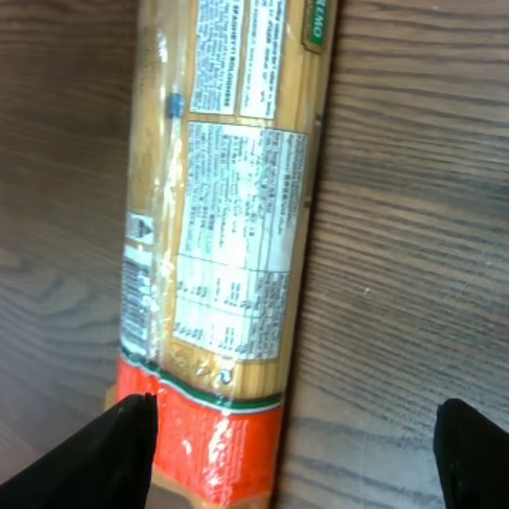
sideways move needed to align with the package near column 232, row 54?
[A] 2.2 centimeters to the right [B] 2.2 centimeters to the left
B

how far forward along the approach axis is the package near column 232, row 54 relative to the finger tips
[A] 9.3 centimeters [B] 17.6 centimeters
A

